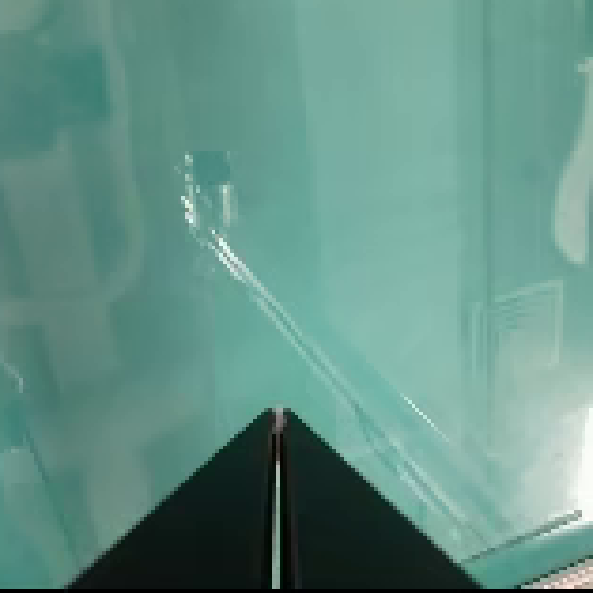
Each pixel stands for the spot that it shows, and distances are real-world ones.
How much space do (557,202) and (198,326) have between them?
0.471 ft

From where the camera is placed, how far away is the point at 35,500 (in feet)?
1.03

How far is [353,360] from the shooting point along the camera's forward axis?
1.115 ft

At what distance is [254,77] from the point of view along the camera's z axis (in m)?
0.28

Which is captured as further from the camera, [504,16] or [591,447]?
[591,447]

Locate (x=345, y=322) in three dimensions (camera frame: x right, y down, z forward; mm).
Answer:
(18, 10, 331)

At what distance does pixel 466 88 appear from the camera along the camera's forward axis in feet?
1.01

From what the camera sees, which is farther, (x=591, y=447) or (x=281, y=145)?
(x=591, y=447)

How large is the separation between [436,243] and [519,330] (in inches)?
2.39

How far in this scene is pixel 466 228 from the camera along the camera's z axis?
33.2 centimetres

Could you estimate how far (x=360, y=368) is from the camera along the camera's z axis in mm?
342

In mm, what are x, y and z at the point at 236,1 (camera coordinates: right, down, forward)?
(-18, -86, 265)

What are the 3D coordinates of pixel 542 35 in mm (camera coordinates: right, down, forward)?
(83, -89, 309)

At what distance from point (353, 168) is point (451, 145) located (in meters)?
0.04

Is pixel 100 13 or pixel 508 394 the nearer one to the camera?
pixel 100 13

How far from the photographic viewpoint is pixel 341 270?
12.60 inches

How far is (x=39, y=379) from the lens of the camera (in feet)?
0.97

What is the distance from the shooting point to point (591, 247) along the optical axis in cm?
35.9

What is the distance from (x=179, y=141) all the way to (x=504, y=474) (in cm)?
21.5

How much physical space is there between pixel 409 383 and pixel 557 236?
3.15 inches

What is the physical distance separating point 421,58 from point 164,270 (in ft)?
0.35
